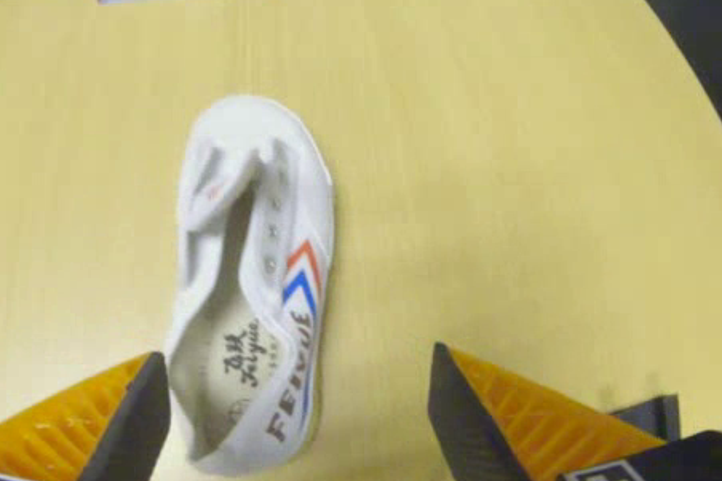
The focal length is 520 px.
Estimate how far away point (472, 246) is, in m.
0.314
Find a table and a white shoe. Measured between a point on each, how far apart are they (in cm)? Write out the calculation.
Table: at (542, 179), depth ≈ 34.3 cm
White shoe: at (249, 285), depth ≈ 23.7 cm
Offset in the image plane ≈ 20.1 cm
Depth offset = 34.3 − 23.7 = 10.6 cm
Distance = √(offset in the image plane² + depth offset²) = √(20.1² + 10.6²) = 22.7 cm
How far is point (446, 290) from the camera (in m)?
0.298
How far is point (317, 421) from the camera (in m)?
0.254
